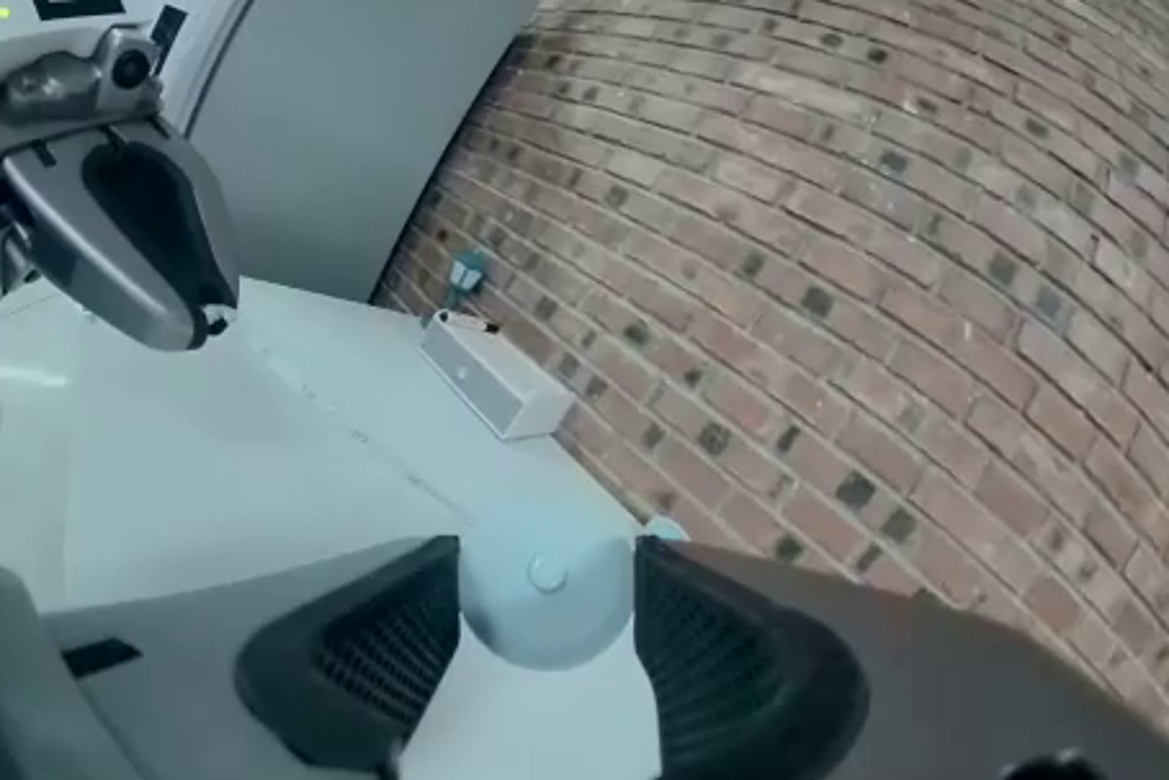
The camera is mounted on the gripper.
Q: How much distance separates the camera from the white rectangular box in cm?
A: 54.1 centimeters
